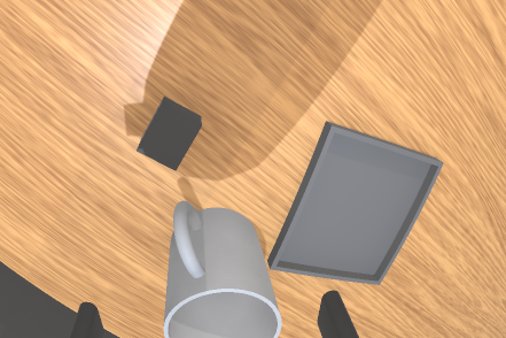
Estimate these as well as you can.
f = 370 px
Q1. Along the gripper's forward direction, how far do the fingertips have left to the block? Answer in centimeters.
A1. Roughly 17.9 cm

Q2. left/right distance from the fingertips to the block
Answer in centimeters.
A2. Left: 2.3 cm

Q3. What forward advance puts the fingertips level with the tray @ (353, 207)? Answer in centimeters.
A3. Roughly 20.6 cm

